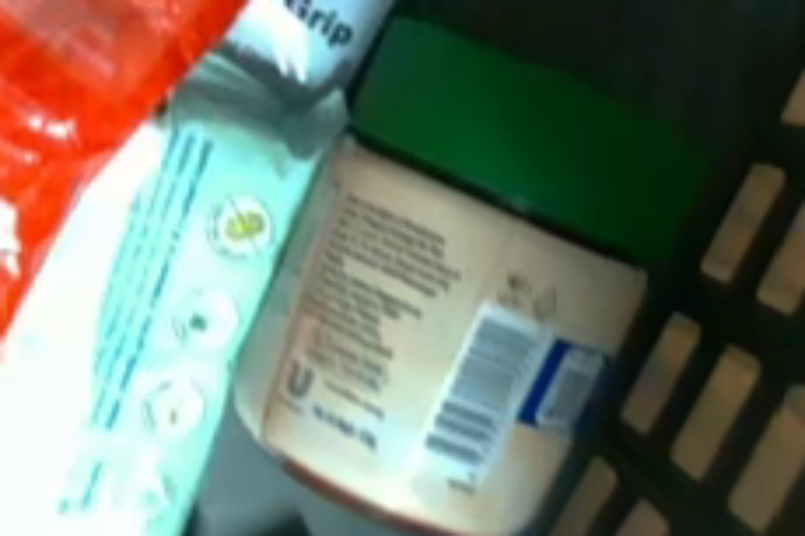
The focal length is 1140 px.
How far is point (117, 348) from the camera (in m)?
0.222
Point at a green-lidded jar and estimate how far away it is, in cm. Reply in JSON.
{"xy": [505, 194], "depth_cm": 19.2}
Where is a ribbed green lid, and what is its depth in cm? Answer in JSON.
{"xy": [474, 113], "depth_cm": 19.2}
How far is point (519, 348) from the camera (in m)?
0.197
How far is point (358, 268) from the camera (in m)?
0.200
